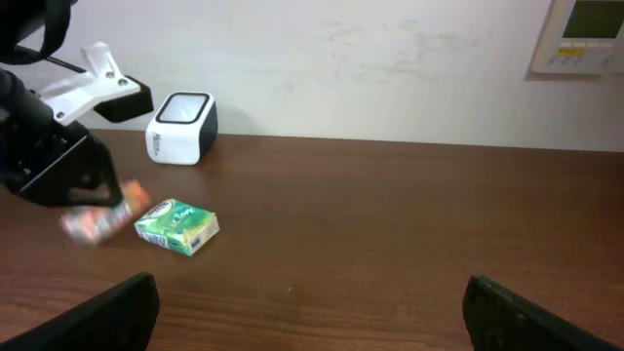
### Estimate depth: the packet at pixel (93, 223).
~13.4 inches

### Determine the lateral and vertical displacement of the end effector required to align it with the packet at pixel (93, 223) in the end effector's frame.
9.3 inches left, then 4.7 inches down

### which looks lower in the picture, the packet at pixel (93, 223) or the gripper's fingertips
the gripper's fingertips

